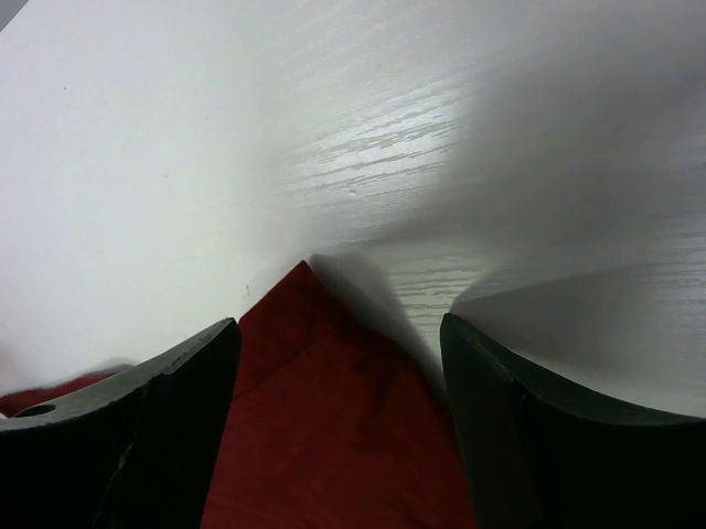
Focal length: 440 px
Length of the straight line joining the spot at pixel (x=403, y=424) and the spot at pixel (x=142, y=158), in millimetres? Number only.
163
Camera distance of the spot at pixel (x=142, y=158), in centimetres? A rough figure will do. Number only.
20
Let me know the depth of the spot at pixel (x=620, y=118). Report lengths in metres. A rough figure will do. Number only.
0.10
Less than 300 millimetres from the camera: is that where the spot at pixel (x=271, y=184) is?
yes
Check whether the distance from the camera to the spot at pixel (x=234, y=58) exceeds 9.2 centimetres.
yes
